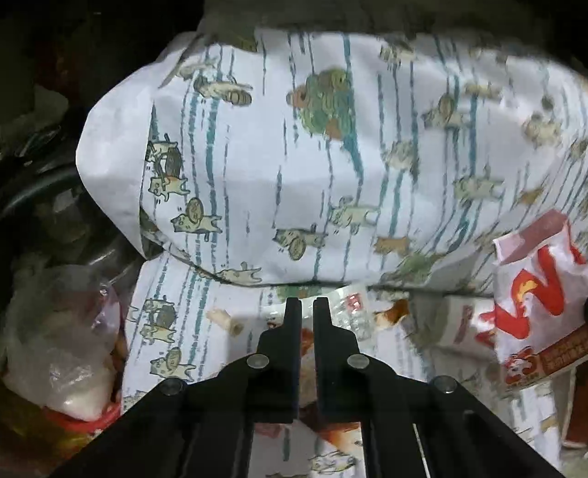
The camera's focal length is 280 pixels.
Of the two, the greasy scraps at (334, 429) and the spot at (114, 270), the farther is the spot at (114, 270).
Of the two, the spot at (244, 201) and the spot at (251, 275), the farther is the spot at (251, 275).
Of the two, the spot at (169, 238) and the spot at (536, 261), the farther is the spot at (169, 238).
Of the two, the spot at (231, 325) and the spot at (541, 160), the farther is the spot at (231, 325).
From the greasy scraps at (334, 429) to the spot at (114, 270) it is 0.40 meters.
